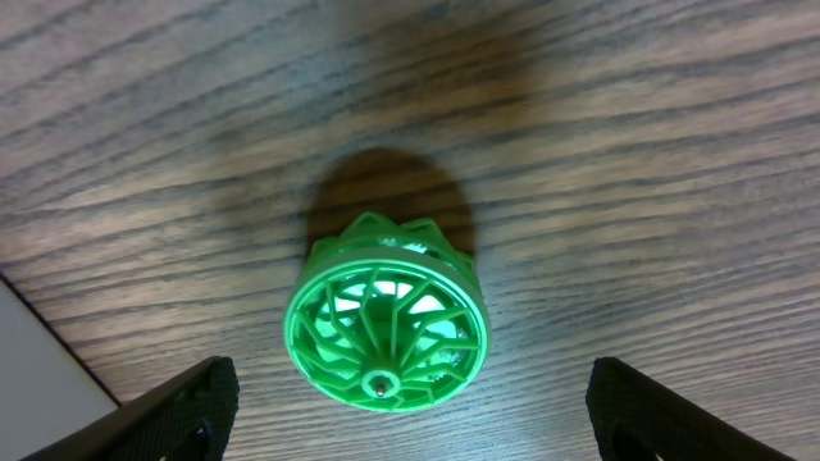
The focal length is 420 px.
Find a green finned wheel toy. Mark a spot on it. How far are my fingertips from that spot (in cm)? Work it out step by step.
Where the fingertips would meet: pixel (405, 381), depth ≈ 9.5 cm
Green finned wheel toy: pixel (388, 322), depth ≈ 9.5 cm
Forward = object depth - fingertip depth = 9.5 - 9.5 = 0.0 cm
Right of the fingertips ≈ -0.4 cm
Down from the fingertips ≈ -1.4 cm
Distance = sqrt(forward^2 + right^2 + down^2) = sqrt(0.0^2 + (-0.4)^2 + (-1.4)^2) = 1.5 cm
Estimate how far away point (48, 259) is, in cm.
12.0
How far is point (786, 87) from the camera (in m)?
0.096
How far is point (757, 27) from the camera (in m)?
0.090
